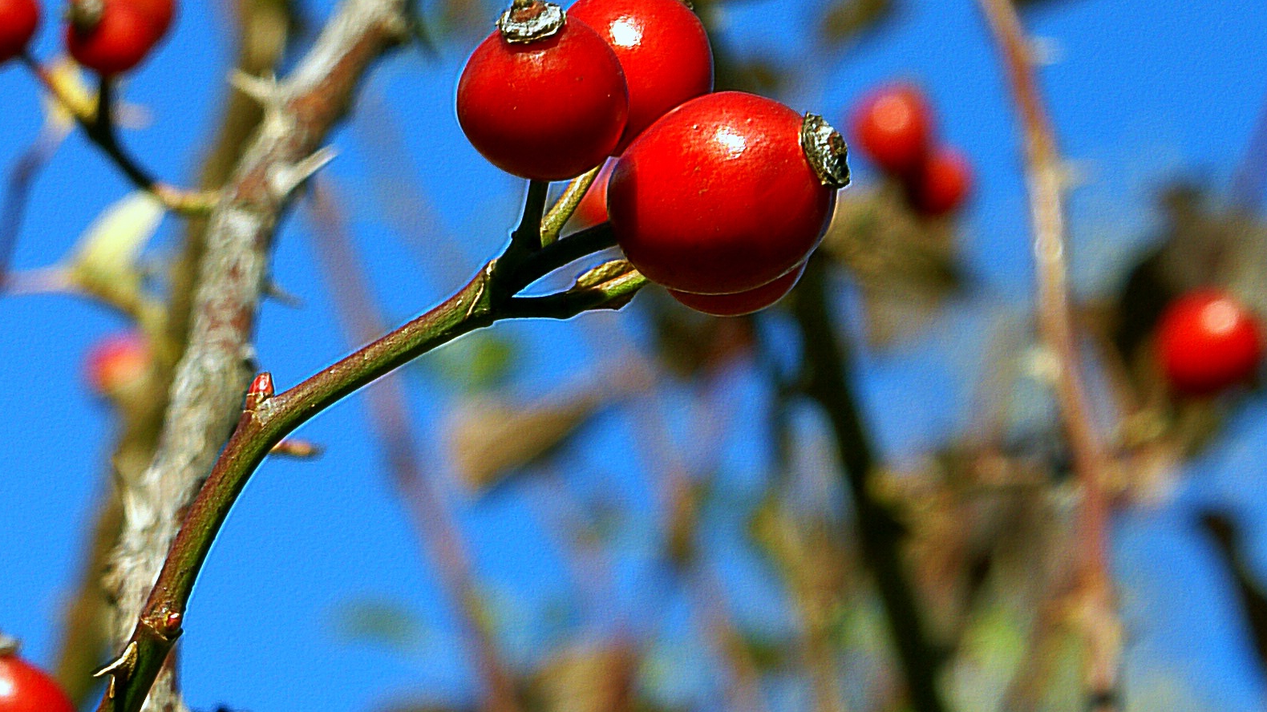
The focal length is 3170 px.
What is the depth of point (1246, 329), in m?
0.526
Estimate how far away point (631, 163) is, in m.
0.225
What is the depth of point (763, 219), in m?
0.220
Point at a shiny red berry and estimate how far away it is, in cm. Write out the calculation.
Location: (725, 193)
Endpoints: (617, 234), (844, 149)
Apparent size = sqrt((844 - 617)^2 + (234 - 149)^2) = 242 px
Actual size ≈ 1.7 cm
Distance = focal length * actual size / apparent size = 3170 * 1.7 / 242 = 22.3 cm
